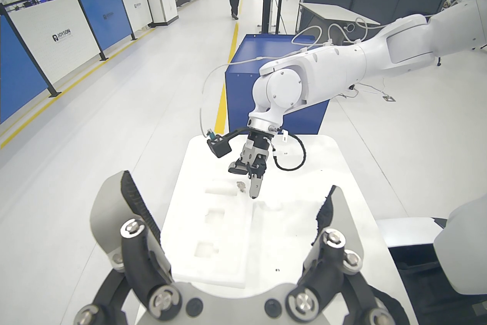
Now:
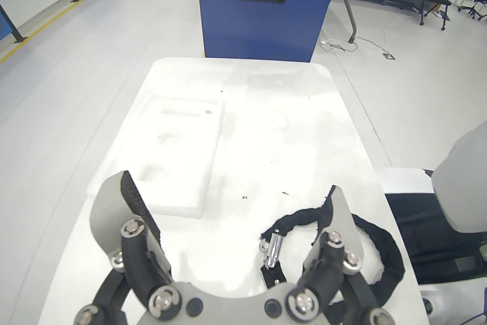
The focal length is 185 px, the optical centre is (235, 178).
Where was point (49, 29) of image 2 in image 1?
[81, 85]
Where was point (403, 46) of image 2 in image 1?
[402, 88]
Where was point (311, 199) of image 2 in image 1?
hidden
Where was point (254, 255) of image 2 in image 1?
hidden
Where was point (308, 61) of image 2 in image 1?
[317, 132]
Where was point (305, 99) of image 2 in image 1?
[318, 172]
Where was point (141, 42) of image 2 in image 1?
[165, 99]
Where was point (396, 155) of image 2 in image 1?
[406, 197]
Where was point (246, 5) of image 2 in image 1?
hidden
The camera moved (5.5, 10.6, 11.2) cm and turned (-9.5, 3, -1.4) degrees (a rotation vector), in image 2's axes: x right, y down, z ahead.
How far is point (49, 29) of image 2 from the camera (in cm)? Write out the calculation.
Match in image 1: (81, 85)
Lens distortion: too large to triangulate
Depth ≈ 217.2 cm
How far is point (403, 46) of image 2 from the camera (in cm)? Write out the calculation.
Match in image 1: (402, 88)
Lens distortion: too large to triangulate
Depth ≈ 210.4 cm
